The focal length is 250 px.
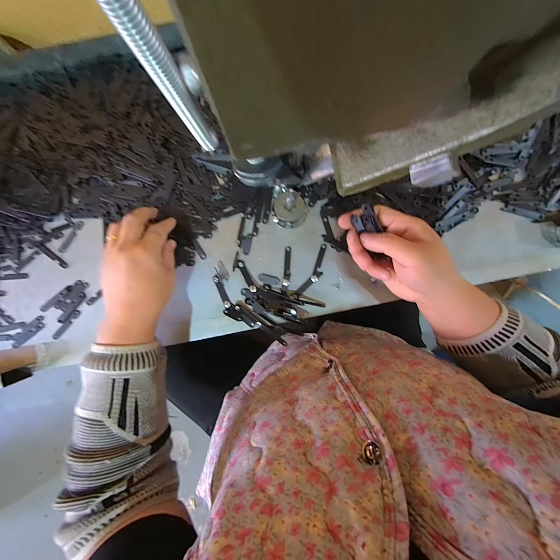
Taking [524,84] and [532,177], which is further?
[532,177]

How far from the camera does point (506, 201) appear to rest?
0.34 meters

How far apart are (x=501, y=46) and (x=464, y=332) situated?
25.7 cm

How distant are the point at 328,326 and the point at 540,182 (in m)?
0.37

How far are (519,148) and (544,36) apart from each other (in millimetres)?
330

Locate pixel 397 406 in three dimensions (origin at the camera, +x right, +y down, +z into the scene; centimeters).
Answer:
(10.5, 11.3, 21.9)

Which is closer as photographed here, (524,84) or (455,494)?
(524,84)

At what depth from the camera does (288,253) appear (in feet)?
1.11

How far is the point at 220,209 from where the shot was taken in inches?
13.19

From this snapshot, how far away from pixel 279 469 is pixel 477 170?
429 millimetres

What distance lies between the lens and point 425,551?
152 mm

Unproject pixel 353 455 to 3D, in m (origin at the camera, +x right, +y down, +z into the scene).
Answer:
(0.060, 0.142, 0.199)

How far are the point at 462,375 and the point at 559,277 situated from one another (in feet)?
1.90

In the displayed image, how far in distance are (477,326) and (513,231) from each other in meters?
0.18

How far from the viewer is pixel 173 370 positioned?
48.8cm

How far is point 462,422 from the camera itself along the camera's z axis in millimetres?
190

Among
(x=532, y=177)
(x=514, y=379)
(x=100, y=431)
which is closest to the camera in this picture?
(x=100, y=431)

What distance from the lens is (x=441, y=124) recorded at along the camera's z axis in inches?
4.84

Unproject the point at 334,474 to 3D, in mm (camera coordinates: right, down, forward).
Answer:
(42, 148, 187)

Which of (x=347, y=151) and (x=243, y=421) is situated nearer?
(x=347, y=151)

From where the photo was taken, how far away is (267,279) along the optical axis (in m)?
0.34

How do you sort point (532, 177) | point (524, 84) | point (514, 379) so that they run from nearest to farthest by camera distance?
point (524, 84), point (514, 379), point (532, 177)

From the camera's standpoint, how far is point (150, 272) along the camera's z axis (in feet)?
0.86
